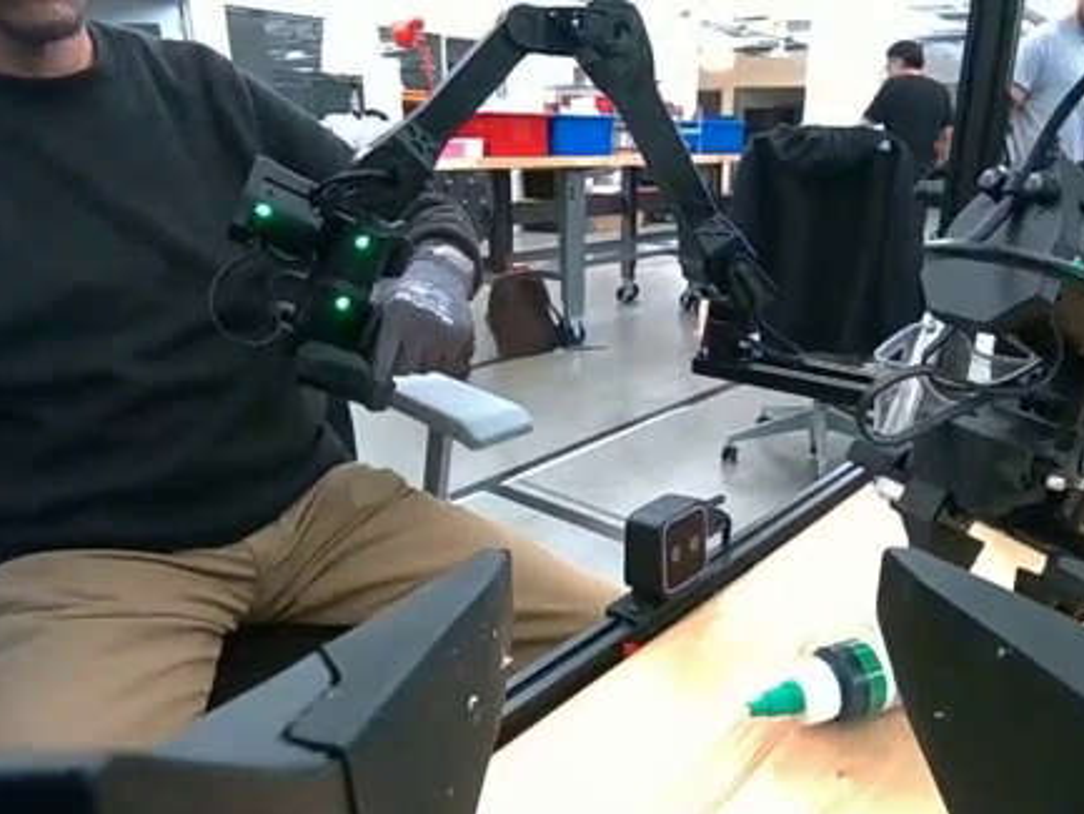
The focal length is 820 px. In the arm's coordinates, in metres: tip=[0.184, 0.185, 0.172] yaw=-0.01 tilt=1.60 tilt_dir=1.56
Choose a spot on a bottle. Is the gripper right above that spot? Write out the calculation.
Bottle: at (837, 687)
Going straight down, the gripper lands: below the picture
Gap right in the picture ≈ 0.081 m
Gap up in the picture ≈ 0.204 m
Picture right, in the arm's axes = (cos(yaw), sin(yaw)) = (cos(-0.01), sin(-0.01)) = (1.000, -0.010)
Picture up, in the arm's axes = (-sin(yaw), cos(yaw)) = (0.010, 1.000)
Move = gap right × picture right + gap up × picture up = 0.081 × (1.000, -0.010) + 0.204 × (0.010, 1.000) = (0.083, 0.203) m
Goal = tip + move = (0.184, 0.185) + (0.083, 0.203) = (0.267, 0.388) m
Distance to move = √(0.083² + 0.203²) = 0.219 m
Lined up (within 0.02 m)? 0.219 ≥ 0.02, so no
